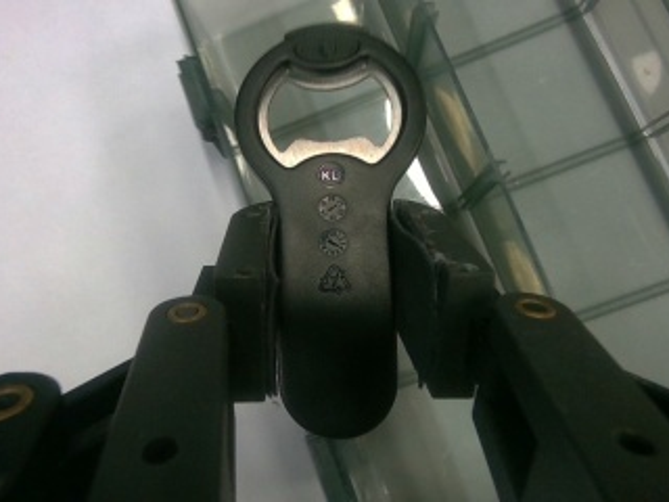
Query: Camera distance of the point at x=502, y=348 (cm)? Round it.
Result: The point at x=502, y=348 sits about 7 centimeters away.
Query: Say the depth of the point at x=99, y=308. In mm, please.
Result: Estimated at 165 millimeters.
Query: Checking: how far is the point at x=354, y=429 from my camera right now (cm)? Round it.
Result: Maybe 10 centimeters.
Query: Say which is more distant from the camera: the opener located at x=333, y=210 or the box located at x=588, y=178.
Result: The box.
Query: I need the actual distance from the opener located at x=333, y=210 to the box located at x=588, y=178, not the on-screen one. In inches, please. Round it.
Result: Estimated: 4 inches.
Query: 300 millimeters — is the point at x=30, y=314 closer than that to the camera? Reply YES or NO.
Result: YES
